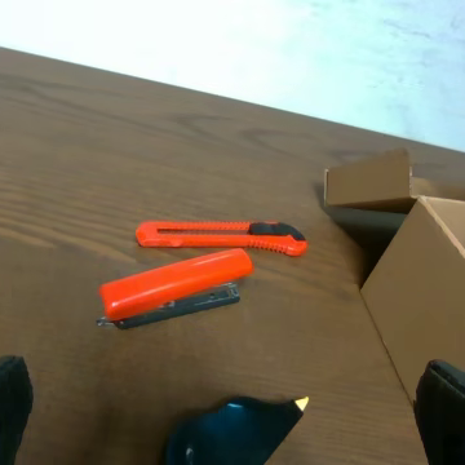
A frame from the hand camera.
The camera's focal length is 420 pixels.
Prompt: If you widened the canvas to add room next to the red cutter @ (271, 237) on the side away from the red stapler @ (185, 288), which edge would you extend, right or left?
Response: right

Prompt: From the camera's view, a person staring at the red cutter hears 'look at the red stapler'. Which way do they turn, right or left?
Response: left

